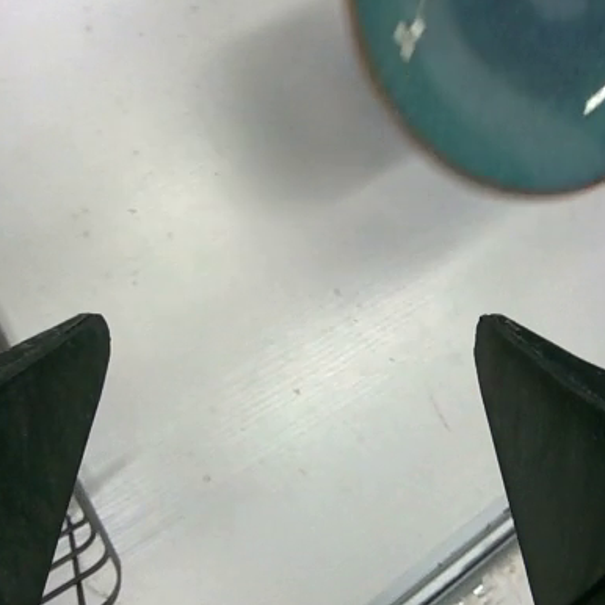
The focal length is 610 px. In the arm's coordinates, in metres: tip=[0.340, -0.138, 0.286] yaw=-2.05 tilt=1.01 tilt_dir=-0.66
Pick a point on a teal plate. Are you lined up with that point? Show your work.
Teal plate: at (521, 24)
Going straight down, the gripper lands at: (194, 324)
Offset right in the image ≈ 0.143 m
Offset up in the image ≈ 0.148 m
Image right, in the arm's axes = (cos(yaw), sin(yaw)) = (cos(-2.05), sin(-2.05)) = (-0.461, -0.887)
Image up, in the arm's axes = (-sin(yaw), cos(yaw)) = (0.887, -0.461)
Move = offset right × image right + offset up × image up = 0.143 × (-0.461, -0.887) + 0.148 × (0.887, -0.461) = (0.065, -0.195) m
Goal = tip + move = (0.340, -0.138) + (0.065, -0.195) = (0.405, -0.333) m
Length of the move = √(0.065² + (-0.195)²) = 0.206 m
Lined up (within 0.02 m)? 0.206 ≥ 0.02, so no
